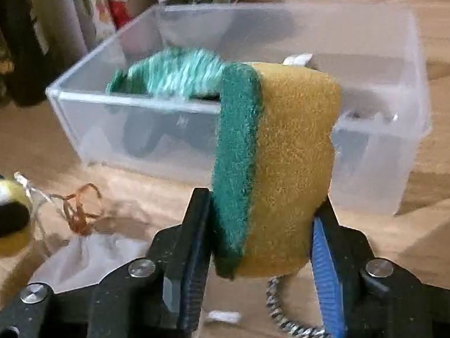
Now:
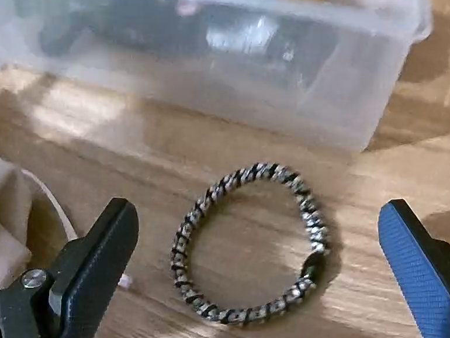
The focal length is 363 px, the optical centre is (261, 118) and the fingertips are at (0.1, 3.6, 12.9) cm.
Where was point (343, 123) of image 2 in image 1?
[378, 198]
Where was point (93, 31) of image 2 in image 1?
[172, 137]
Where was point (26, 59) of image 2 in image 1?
[114, 158]
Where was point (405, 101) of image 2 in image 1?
[422, 175]
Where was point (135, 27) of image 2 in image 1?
[210, 136]
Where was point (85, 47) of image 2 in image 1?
[166, 150]
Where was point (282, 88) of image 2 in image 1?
[334, 175]
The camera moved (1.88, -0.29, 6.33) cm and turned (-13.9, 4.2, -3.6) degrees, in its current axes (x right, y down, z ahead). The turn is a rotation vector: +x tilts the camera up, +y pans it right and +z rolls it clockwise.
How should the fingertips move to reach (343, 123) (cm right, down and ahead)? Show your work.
Same point in image 1: (378, 198)
Lens distortion: too large to triangulate
Depth ≈ 14.8 cm
Right of the camera = (x - centre x) · depth / focal length = (343 - 261) · 14.8 / 363 = 3.3 cm
Down from the camera = (y - centre y) · depth / focal length = (123 - 118) · 14.8 / 363 = 0.2 cm
From the fingertips = (right, down, depth) - fingertips = (3.3, 0.2, 14.8) - (0.1, 3.6, 12.9) = (3.2, -3.4, 1.9) cm
If I closed now, would that point be between the fingertips? no
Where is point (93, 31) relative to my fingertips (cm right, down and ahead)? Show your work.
Same point in image 1: (172, 137)
Lens distortion: too large to triangulate
Depth ≈ 14.8 cm
Right of the camera ≈ -7.6 cm
Down from the camera ≈ -3.9 cm
From the fingertips = (right, down, depth) - fingertips = (-7.6, -3.9, 14.8) - (0.1, 3.6, 12.9) = (-7.7, -7.5, 1.9) cm
If I closed now, would that point be between the fingertips? no
